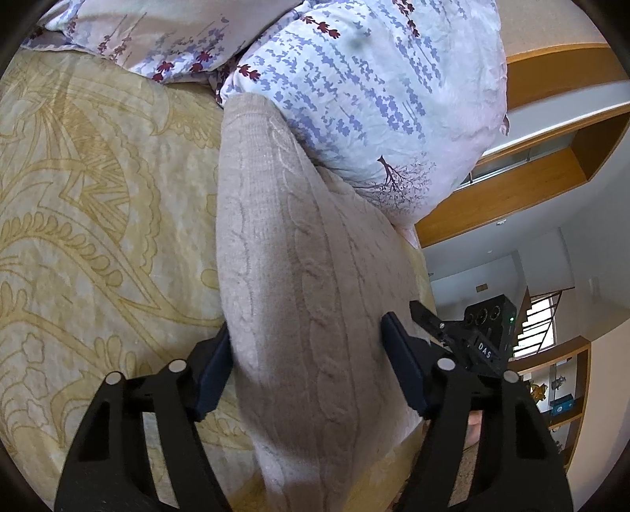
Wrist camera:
1. Let me know the depth of pixel x=492, y=136. Round it.
12 inches
2. Please estimate how far pixel x=469, y=271 lies from the floral pillow at x=354, y=91. Round it.
197 inches
3. Could you work out the distance between pixel x=425, y=119 and pixel x=421, y=305? Round it.
7 inches
